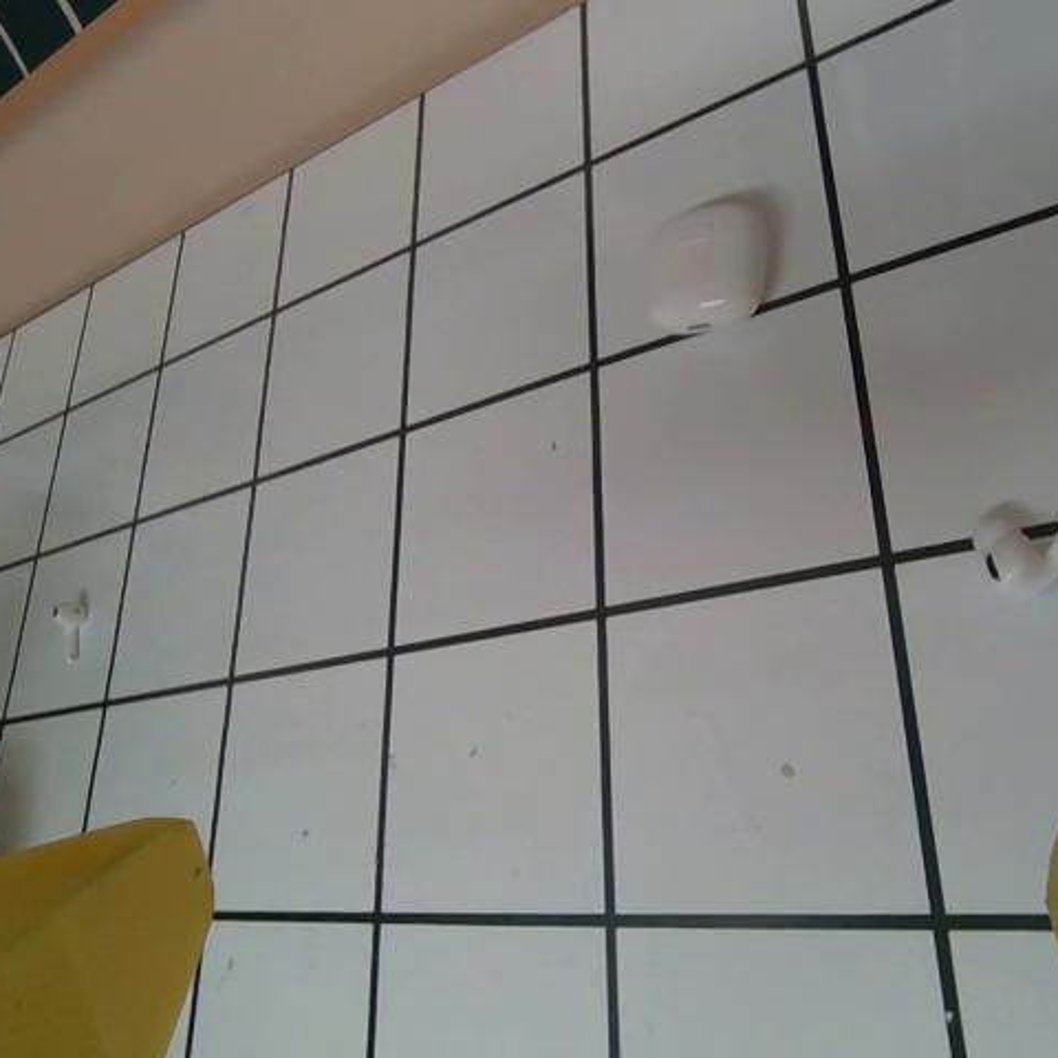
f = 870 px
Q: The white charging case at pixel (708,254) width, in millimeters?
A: Something like 43 mm.
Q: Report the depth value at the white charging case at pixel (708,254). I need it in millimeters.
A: About 305 mm from the camera.
